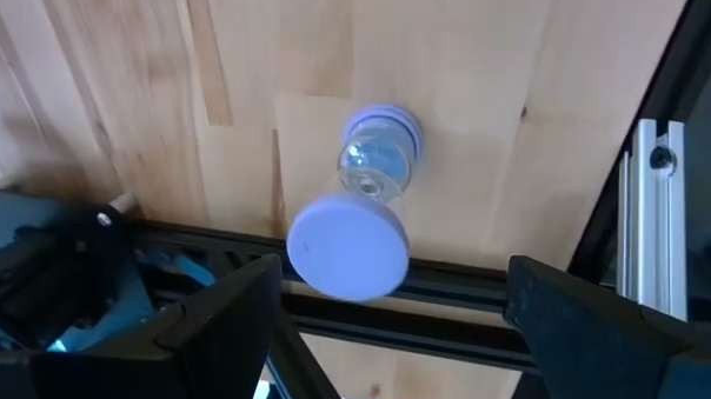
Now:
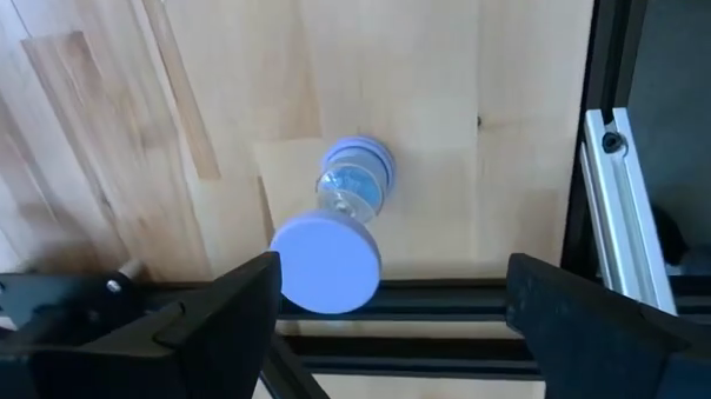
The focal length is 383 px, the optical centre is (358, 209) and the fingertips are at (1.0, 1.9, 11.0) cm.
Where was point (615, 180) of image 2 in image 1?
[654, 196]
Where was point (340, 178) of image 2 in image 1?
[368, 153]
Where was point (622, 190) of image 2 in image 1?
[659, 206]
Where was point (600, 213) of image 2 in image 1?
[629, 224]
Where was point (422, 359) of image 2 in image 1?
[412, 335]
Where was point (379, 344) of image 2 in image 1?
[371, 313]
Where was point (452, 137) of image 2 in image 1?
[492, 123]
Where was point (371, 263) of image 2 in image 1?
[401, 258]
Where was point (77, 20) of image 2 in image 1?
out of view
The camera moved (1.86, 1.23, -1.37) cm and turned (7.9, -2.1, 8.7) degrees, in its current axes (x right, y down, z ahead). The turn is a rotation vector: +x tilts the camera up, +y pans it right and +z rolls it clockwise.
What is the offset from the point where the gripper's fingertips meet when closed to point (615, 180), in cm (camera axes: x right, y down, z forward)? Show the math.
In image 1: (654, 196)
Lens distortion: small
Without the rotation = (654, 196) rotated by (-7.9, 2.1, -8.7) degrees = (674, 202)
Disparity in x = 674 − 615 = 59 px
Pixels from centre = 674 − 358 = 316 px
Depth = (focal length × move right − pixels from centre × move ahead) / disparity = (383 × 1.86 − 316 × (-1.37)) / 59 = (712.38 − (-432.92)) / 59 = 1145.3 / 59 = 19.4 cm
Right of the camera ≈ 13.2 cm
Down from the camera ≈ -1.5 cm
Offset = (right, down, depth) − fingertips = (13.2, -1.5, 19.4) − (1.0, 1.9, 11.0) = (12.2, -3.4, 8.4) cm
Between the fingers? no
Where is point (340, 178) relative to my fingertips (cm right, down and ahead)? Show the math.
In image 1: (368, 153)
Lens distortion: small
Without the rotation = (368, 153) rotated by (-7.9, 2.1, -8.7) degrees = (377, 204)
Disparity in x = 377 − 340 = 37 px
Pixels from centre = 377 − 358 = 19 px
Depth = (focal length × move right − pixels from centre × move ahead) / disparity = (383 × 1.86 − 19 × (-1.37)) / 37 = (712.38 − (-26.03)) / 37 = 738.41 / 37 = 20.0 cm
Right of the camera = (x − centre x) × depth / focal length = (340 − 358) × 20.0 / 383 = -0.9 cm
Down from the camera = (y − centre y) × depth / focal length = (178 − 209) × 20.0 / 383 = -1.6 cm
Offset = (right, down, depth) − fingertips = (-0.9, -1.6, 20.0) − (1.0, 1.9, 11.0) = (-1.9, -3.5, 9.0) cm
Between the fingers? no
